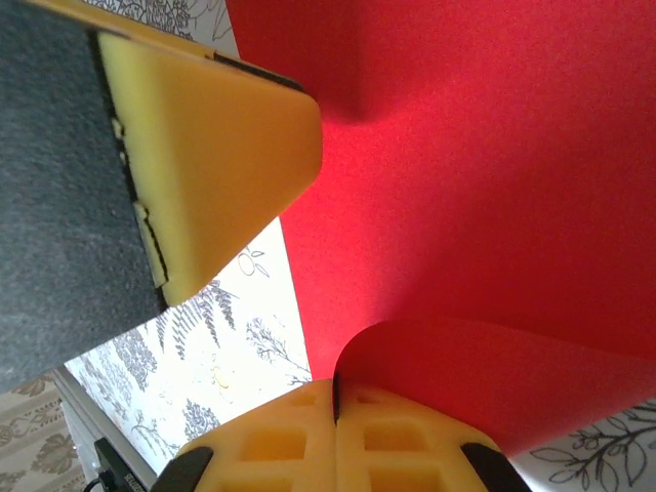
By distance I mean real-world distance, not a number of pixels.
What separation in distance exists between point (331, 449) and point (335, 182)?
57 mm

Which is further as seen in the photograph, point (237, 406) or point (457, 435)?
point (237, 406)

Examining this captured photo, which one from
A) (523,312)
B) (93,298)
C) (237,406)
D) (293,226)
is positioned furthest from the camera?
(237,406)

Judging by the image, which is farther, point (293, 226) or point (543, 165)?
point (293, 226)

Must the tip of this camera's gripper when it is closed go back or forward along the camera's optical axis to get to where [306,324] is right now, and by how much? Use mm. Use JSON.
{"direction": "forward", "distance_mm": 26}

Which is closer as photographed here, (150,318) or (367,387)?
(150,318)

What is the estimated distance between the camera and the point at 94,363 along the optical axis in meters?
0.344

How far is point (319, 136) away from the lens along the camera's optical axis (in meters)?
0.074

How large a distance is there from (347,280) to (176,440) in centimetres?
20.6

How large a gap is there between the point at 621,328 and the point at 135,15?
16.3 centimetres

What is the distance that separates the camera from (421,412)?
0.238ft

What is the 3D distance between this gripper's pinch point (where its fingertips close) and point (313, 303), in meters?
0.029

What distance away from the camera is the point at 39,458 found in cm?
58.3

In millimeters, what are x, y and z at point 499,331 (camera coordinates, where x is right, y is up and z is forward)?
(32, -16, 76)

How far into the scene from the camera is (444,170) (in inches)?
2.98

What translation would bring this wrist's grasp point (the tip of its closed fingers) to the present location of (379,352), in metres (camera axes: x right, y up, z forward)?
(0.010, 0.012, -0.003)

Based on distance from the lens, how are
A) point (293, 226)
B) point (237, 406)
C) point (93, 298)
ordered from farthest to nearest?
point (237, 406) > point (293, 226) > point (93, 298)

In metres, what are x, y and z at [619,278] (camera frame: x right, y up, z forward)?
(0.045, -0.005, 0.061)

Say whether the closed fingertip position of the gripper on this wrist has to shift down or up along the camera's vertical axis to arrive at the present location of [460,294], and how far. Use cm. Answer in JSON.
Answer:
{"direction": "up", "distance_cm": 2.6}

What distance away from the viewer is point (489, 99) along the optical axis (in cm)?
6.7

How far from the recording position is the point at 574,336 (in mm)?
68

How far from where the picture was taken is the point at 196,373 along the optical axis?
0.624 feet

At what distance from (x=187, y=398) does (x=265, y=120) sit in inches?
7.48

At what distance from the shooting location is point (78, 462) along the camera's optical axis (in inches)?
24.58

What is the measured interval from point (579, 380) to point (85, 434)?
0.573m

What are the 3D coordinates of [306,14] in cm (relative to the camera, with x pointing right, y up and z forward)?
(-0.5, 5.0, 8.7)

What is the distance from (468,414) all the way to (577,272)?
0.110 feet
